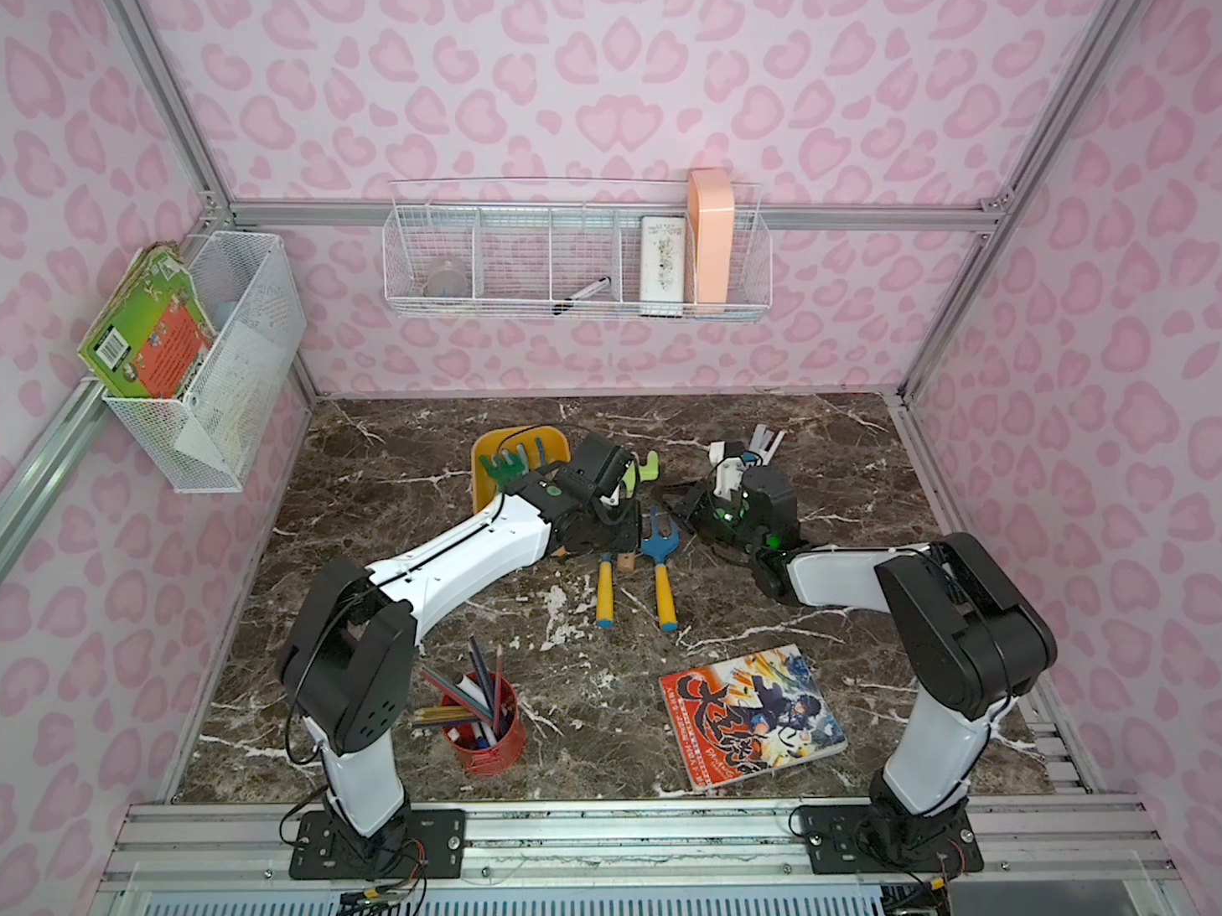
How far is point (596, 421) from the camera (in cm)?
119.1
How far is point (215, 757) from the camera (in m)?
0.824
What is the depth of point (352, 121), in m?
0.887
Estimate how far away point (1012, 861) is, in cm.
74.4
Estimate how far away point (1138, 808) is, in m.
0.779
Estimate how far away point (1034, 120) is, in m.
0.890
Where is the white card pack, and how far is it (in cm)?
(661, 240), 93.8 cm
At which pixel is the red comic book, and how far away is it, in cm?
(747, 715), 82.8 cm
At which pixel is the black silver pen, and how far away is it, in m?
(560, 307), 0.923 m
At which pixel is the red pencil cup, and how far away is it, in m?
(480, 719), 0.793 m
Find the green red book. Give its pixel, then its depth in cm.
(147, 338), 72.6 cm
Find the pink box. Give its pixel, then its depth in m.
(710, 191), 0.838 m
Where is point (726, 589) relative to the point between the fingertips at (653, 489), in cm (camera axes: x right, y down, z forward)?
11.6, 15.7, 2.9
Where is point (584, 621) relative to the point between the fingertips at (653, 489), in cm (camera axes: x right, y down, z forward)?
-10.3, 19.7, -0.3
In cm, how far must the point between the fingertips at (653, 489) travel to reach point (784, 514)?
23.0
